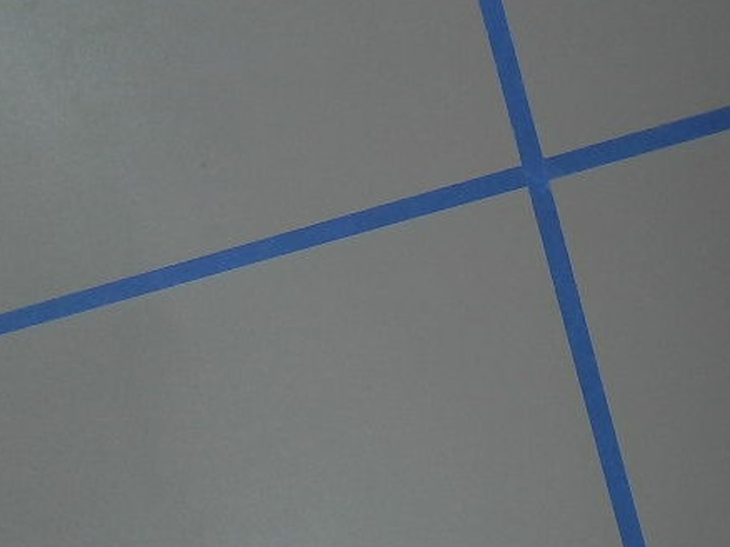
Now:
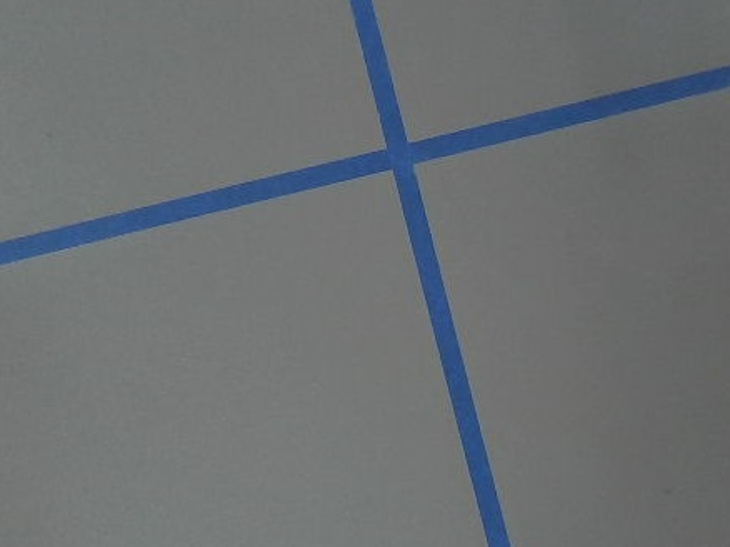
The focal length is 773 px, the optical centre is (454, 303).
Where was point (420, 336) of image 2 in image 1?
[557, 352]
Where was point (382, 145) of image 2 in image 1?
[517, 162]
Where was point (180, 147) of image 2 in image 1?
[322, 172]
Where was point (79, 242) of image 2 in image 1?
[233, 266]
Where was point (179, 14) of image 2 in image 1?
[316, 40]
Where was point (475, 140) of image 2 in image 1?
[612, 153]
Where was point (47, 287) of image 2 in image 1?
[207, 308]
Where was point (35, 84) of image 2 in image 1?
[188, 117]
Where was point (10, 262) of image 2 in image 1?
[174, 285]
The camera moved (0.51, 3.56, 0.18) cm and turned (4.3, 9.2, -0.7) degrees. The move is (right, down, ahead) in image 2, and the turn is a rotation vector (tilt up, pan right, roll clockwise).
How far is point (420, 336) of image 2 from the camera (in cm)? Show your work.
In image 1: (557, 352)
Lens distortion: small
With the camera's turn undone = (557, 352) rotated by (-4.3, -9.2, 0.7) degrees = (432, 411)
Parallax in y = 411 - 336 = 75 px
Pixels from centre = 411 - 303 = 108 px
Depth = (focal length · move down - pixels from centre · move ahead) / parallax = (773 · 3.56 - 108 · 0.18) / 75 = (2751.88 - 19.44) / 75 = 2732.44 / 75 = 36.4 cm
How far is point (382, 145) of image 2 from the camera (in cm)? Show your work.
In image 1: (517, 162)
Lens distortion: small
With the camera's turn undone = (517, 162) rotated by (-4.3, -9.2, 0.7) degrees = (394, 221)
Parallax in y = 221 - 145 = 76 px
Pixels from centre = 221 - 303 = -82 px
Depth = (focal length · move down - pixels from centre · move ahead) / parallax = (773 · 3.56 - (-82) · 0.18) / 76 = (2751.88 - (-14.76)) / 76 = 2766.64 / 76 = 36.4 cm
